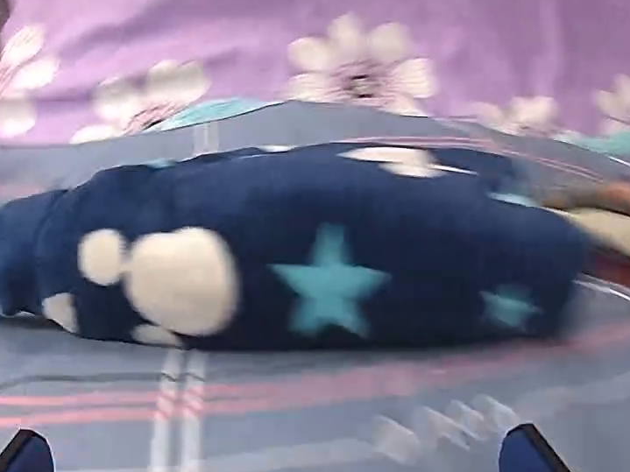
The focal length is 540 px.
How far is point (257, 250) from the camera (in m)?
0.28
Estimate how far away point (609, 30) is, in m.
0.85
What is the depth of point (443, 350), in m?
0.29
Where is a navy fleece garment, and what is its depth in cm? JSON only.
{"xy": [323, 244], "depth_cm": 28.0}
